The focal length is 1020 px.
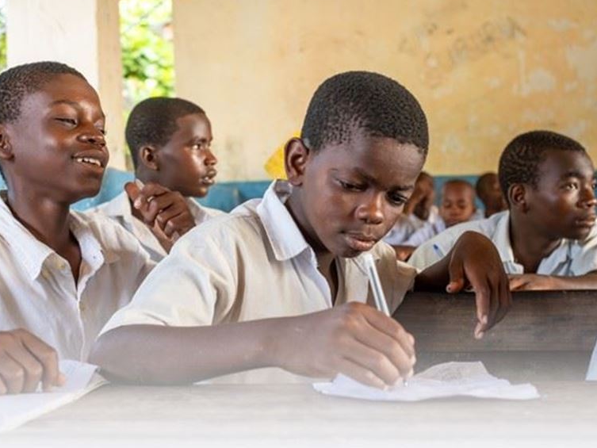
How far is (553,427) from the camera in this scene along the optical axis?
0.84 m

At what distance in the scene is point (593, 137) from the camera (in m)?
7.00

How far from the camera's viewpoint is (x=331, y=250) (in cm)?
149

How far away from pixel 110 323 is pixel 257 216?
1.12 feet

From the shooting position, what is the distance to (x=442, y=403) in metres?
0.97

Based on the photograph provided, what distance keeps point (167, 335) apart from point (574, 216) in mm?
1913

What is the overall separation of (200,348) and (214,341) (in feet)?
0.06

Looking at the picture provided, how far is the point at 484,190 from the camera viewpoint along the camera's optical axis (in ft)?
21.5

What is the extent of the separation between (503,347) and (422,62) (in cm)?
570

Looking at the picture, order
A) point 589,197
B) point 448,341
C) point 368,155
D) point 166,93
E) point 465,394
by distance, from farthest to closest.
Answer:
point 166,93 → point 589,197 → point 448,341 → point 368,155 → point 465,394

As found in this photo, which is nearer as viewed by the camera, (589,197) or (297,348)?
(297,348)

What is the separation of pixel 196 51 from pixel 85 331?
5918mm

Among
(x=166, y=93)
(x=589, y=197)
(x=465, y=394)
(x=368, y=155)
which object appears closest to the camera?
(x=465, y=394)

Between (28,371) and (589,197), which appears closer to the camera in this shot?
(28,371)

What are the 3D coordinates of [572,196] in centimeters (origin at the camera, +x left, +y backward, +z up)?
(-77, -290, 8)

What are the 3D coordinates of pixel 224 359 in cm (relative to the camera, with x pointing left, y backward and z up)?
(9, -118, -16)

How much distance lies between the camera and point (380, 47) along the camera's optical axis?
7.31m

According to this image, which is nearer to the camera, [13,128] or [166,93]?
[13,128]

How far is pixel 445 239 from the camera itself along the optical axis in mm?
2939

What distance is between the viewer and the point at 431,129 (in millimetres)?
7294

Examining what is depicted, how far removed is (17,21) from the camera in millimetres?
3651

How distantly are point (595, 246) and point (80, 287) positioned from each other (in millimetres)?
1657

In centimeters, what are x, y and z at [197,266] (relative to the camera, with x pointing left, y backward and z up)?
(14, -139, -6)
